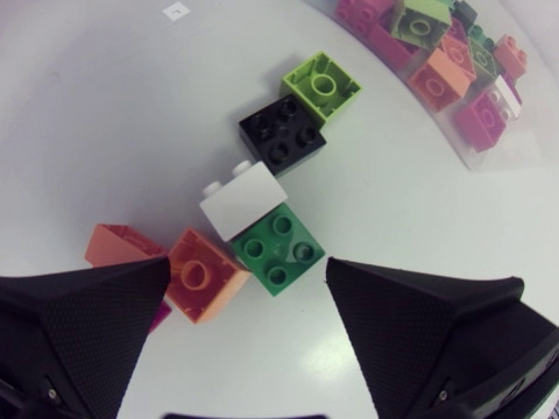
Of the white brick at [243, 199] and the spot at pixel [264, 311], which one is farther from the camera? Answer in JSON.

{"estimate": "spot at pixel [264, 311]"}

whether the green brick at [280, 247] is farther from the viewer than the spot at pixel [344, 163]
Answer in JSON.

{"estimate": false}

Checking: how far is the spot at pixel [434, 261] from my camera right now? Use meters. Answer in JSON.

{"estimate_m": 0.148}

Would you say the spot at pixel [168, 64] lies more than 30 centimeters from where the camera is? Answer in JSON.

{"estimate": false}

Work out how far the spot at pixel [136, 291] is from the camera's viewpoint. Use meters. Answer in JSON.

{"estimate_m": 0.072}

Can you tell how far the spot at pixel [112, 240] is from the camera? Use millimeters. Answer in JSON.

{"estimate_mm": 98}

